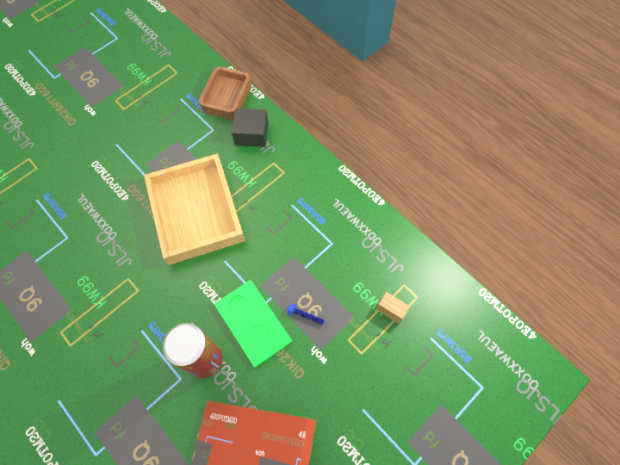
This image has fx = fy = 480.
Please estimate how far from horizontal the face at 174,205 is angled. About 0 deg.
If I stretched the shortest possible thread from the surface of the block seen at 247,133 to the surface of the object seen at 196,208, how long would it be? About 1.7 in.
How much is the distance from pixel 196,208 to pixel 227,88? About 10.3 in.
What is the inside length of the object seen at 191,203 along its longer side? About 5.6 in.
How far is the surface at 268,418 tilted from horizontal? About 38 deg.
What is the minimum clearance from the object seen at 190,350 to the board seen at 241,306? About 1.1 in.
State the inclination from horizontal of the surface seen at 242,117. About 0 deg.
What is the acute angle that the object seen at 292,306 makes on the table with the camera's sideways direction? About 22 deg.
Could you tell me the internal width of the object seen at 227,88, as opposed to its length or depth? About 2.4 in.
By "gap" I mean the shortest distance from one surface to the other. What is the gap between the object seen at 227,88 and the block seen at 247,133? About 0.3 in.
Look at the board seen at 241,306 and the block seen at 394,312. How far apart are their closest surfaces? About 5.5 in.
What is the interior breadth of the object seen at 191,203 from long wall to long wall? About 4.4 in.
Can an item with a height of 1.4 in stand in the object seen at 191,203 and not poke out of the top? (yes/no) No.
